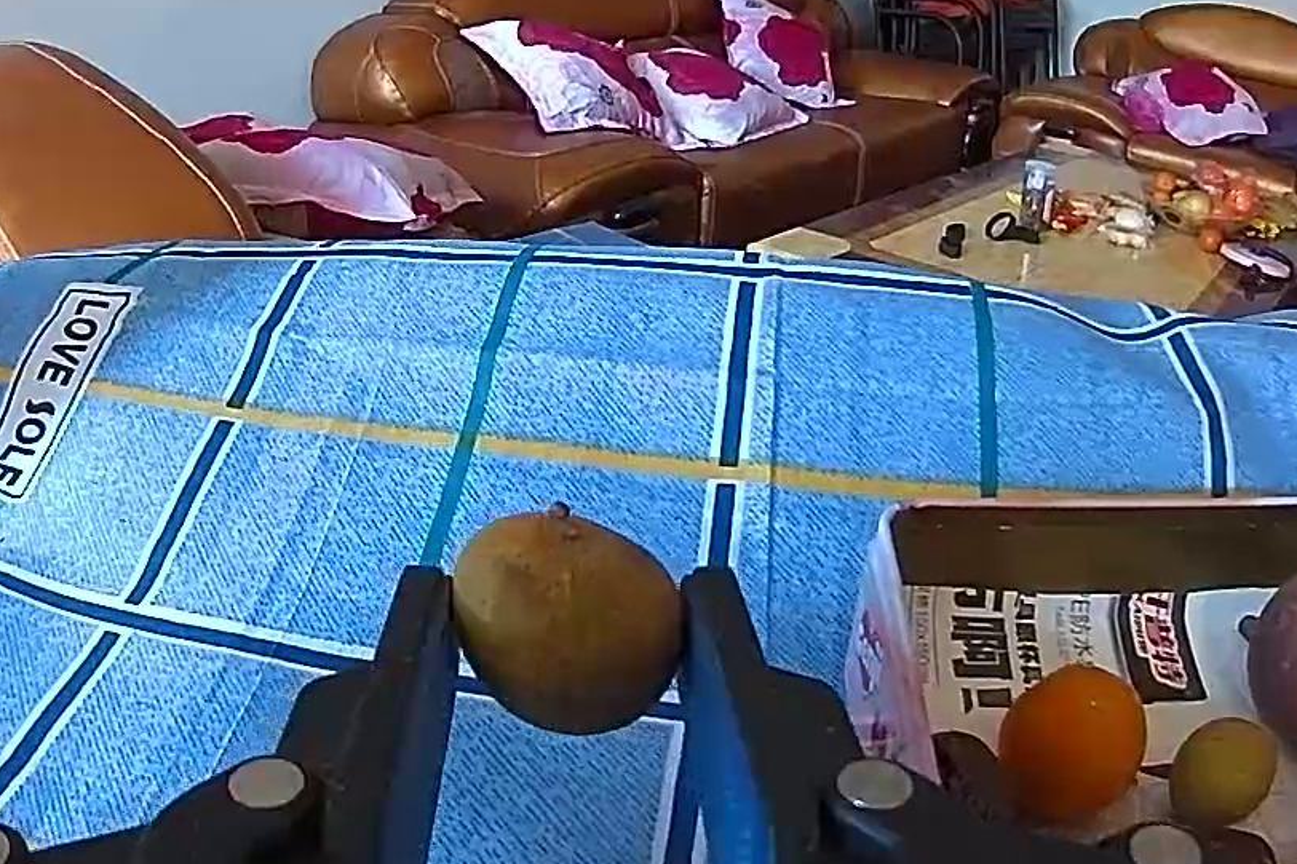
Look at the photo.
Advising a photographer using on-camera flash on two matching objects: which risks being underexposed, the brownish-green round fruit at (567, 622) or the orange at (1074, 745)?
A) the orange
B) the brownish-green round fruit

A) the orange

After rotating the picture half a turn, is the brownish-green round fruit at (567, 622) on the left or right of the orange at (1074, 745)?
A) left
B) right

B) right

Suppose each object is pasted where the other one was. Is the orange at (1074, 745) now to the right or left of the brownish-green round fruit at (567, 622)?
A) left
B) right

A) left

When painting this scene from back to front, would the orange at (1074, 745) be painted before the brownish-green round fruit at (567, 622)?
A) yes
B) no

A) yes

